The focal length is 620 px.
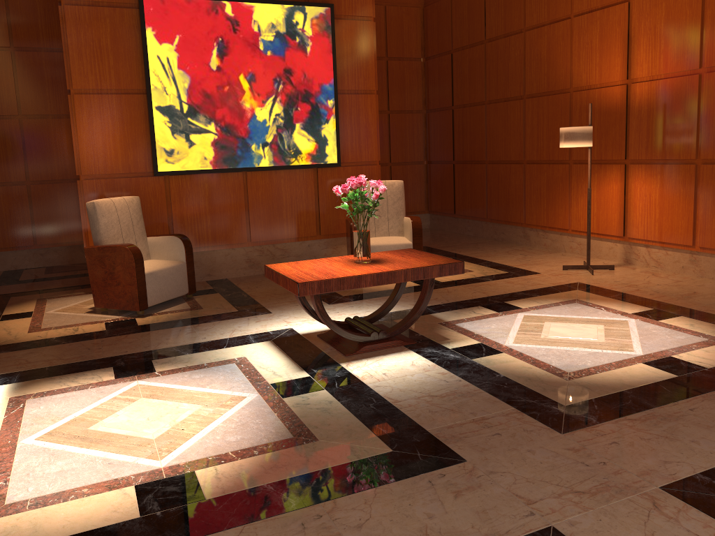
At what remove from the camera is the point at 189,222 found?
20.9ft

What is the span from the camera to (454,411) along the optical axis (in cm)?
304

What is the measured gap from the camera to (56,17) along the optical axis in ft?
24.8

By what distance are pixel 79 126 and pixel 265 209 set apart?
6.49 feet

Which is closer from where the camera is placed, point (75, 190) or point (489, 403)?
point (489, 403)

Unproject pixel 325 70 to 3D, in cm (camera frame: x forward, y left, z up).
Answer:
(670, 35, 188)

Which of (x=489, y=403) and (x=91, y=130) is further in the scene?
(x=91, y=130)

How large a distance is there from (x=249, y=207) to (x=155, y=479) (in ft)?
14.1

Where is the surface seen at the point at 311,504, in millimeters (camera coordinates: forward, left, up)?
(2286, 169, -967)

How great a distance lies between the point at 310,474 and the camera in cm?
250

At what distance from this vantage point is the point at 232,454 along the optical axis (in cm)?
270

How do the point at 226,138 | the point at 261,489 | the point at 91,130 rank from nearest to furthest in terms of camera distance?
the point at 261,489 → the point at 91,130 → the point at 226,138

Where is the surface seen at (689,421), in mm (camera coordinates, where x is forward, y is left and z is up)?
(2828, -1518, -817)

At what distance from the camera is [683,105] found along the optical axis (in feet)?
18.6

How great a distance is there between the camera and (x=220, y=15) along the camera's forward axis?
6.18m

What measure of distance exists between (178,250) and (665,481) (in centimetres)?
442

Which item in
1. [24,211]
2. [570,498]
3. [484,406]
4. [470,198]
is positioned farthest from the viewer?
[470,198]

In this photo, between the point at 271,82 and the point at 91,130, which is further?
the point at 271,82

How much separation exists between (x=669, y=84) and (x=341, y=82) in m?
3.29

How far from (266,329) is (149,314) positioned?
1230mm

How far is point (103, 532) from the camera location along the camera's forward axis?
2.17 m

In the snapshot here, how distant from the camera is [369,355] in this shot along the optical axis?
12.9 feet

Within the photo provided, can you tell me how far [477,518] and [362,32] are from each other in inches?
228
